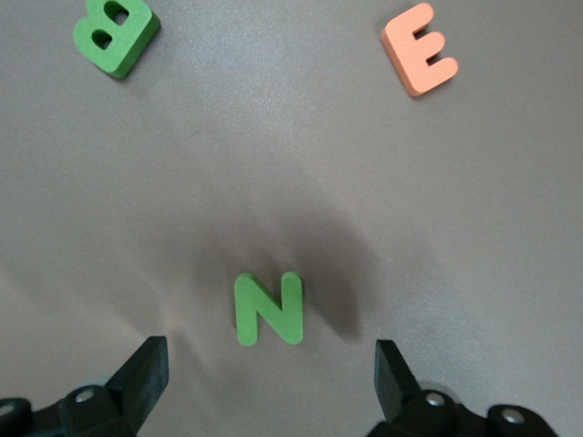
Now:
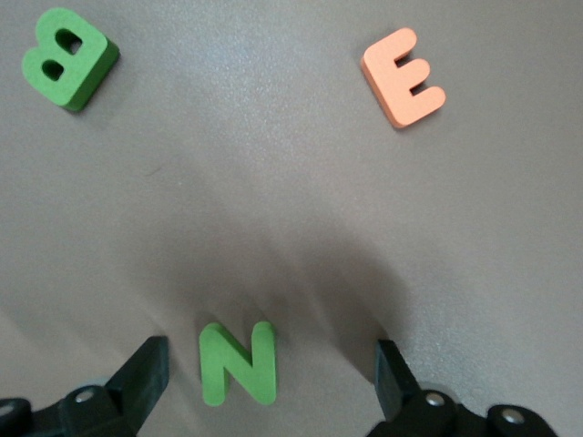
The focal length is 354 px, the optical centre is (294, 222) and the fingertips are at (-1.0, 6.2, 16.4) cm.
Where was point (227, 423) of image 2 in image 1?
[258, 362]
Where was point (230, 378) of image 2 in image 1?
[261, 320]
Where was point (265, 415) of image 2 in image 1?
[291, 356]
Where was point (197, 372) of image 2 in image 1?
[231, 317]
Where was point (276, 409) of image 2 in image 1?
[302, 350]
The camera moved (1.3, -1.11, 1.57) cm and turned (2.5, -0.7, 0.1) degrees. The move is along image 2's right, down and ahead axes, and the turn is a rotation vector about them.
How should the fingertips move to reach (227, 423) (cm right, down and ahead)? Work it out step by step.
In image 1: (258, 362)
Lens distortion: small
With the camera's turn undone = (258, 362) rotated by (-2.5, 0.7, -0.1) degrees = (262, 380)
Shift in y = 380 − 423 = -43 px
Pixels from centre = 380 − 222 = 158 px
Depth = (focal length × move down − pixels from centre × move ahead) ÷ shift = (354 × (-1.11) − 158 × 1.57) ÷ (-43) = (-392.94 − 248.06) ÷ (-43) = -641 ÷ (-43) = 14.9 cm
Right of the camera ≈ -2.9 cm
Down from the camera ≈ 8.6 cm
Offset = (right, down, depth) − fingertips = (-2.9, 8.6, 14.9) − (-1.0, 6.2, 16.4) = (-1.9, 2.4, -1.5) cm
Is that point where the fingertips would close? no
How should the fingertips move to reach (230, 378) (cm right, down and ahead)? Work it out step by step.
In image 1: (261, 320)
Lens distortion: small
With the camera's turn undone = (261, 320) rotated by (-2.5, 0.7, -0.1) degrees = (265, 337)
Shift in y = 337 − 378 = -41 px
Pixels from centre = 337 − 222 = 115 px
Depth = (focal length × move down − pixels from centre × move ahead) ÷ shift = (354 × (-1.11) − 115 × 1.57) ÷ (-41) = (-392.94 − 180.55) ÷ (-41) = -573.49 ÷ (-41) = 14.0 cm
Right of the camera = (x − centre x) × depth ÷ focal length = (230 − 294) × 14.0 ÷ 354 = -2.5 cm
Down from the camera = (y − centre y) × depth ÷ focal length = (378 − 222) × 14.0 ÷ 354 = 6.2 cm
Offset = (right, down, depth) − fingertips = (-2.5, 6.2, 14.0) − (-1.0, 6.2, 16.4) = (-1.5, 0.0, -2.4) cm
Is that point where the fingertips would close? yes
